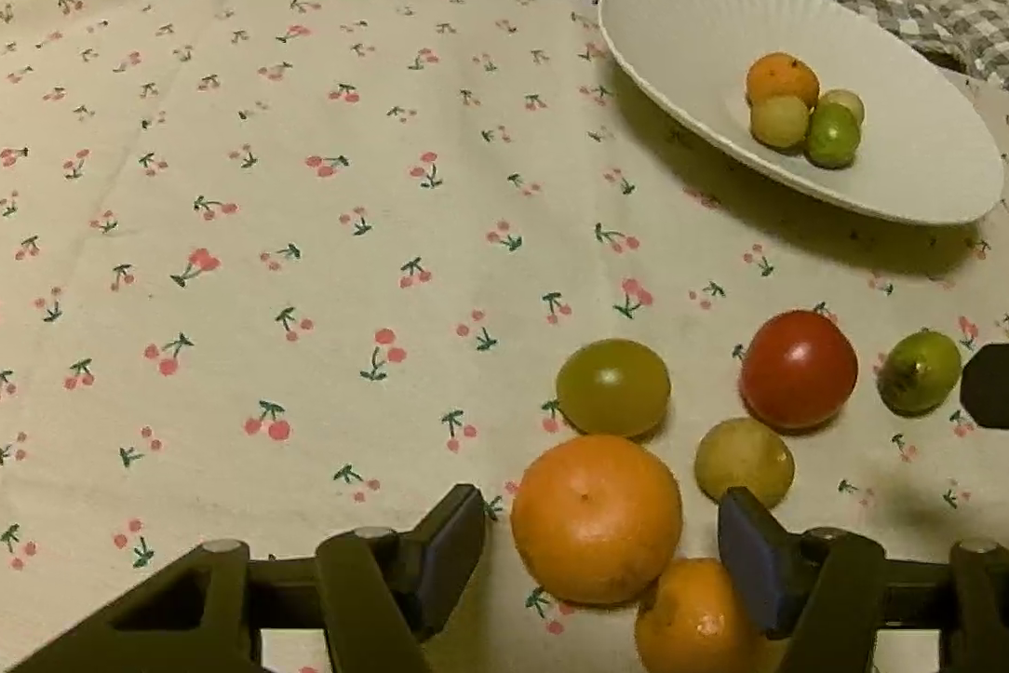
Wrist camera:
**In this image, is the large round orange fruit near <595, 517> narrower than 2.4 in?**
yes

**please estimate depth for the large round orange fruit near <595, 517>**
approximately 5.8 in

